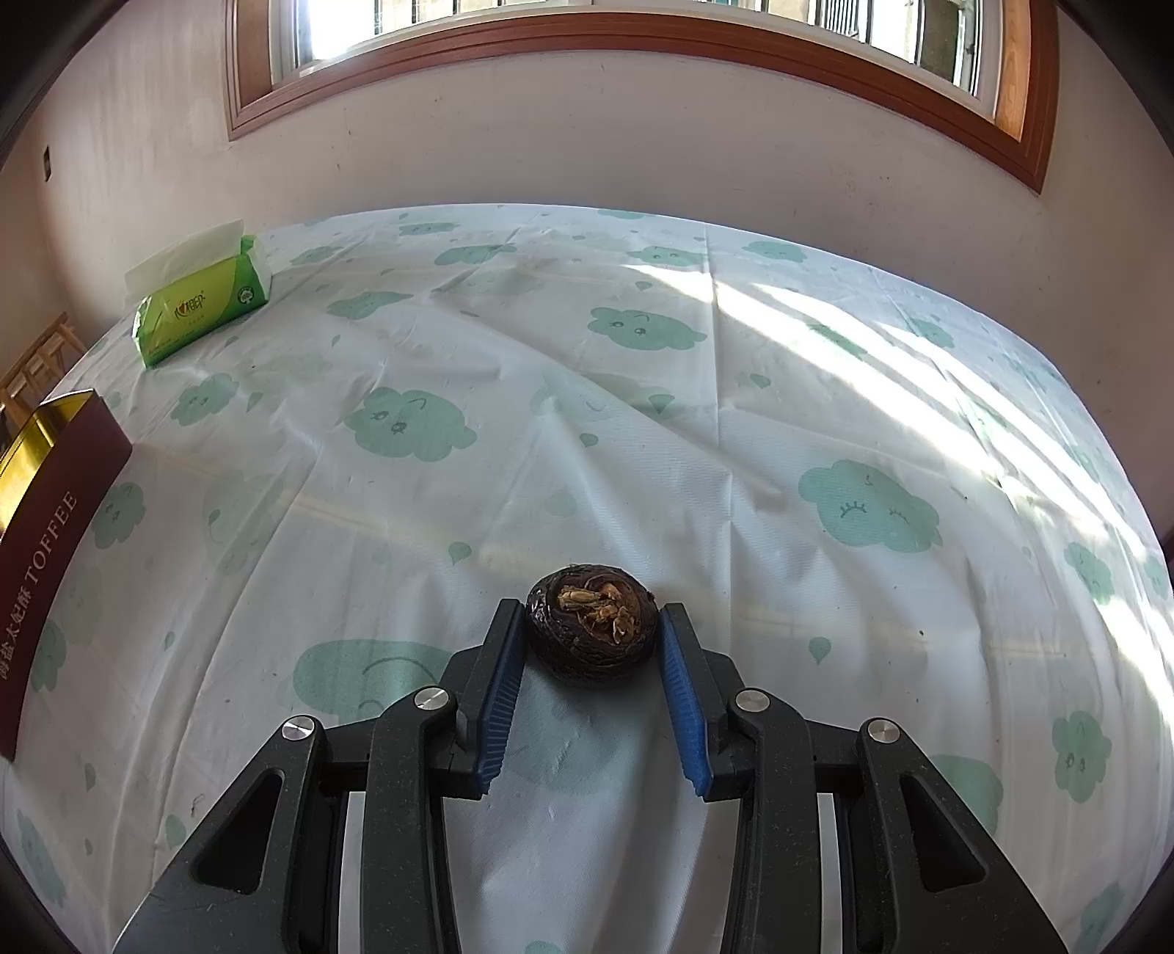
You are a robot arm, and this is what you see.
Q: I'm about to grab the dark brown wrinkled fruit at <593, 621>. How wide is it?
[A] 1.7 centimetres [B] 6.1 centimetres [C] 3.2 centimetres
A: C
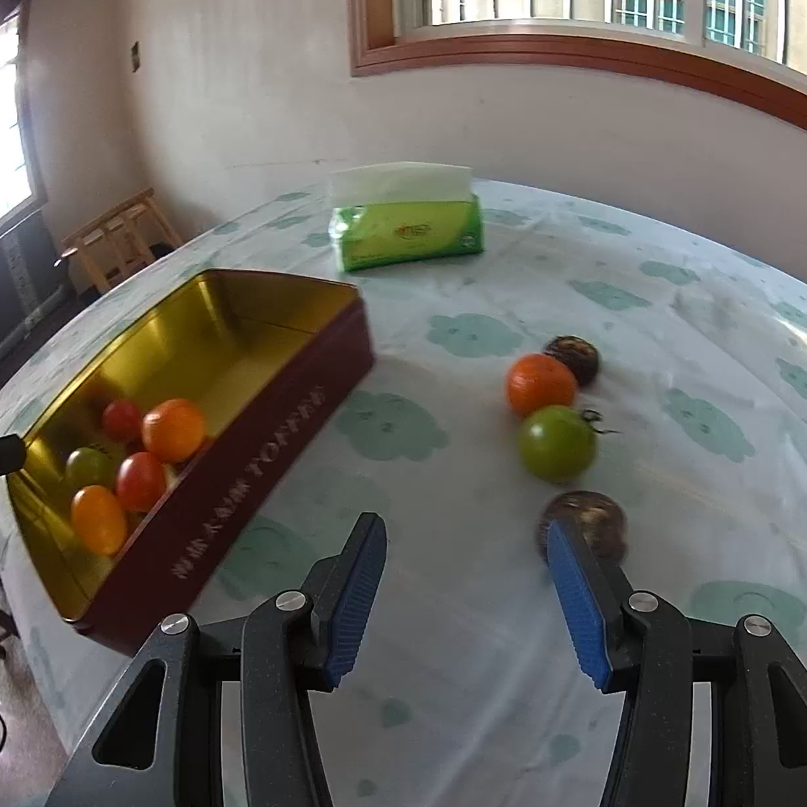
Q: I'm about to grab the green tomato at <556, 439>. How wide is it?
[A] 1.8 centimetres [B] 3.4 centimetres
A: B
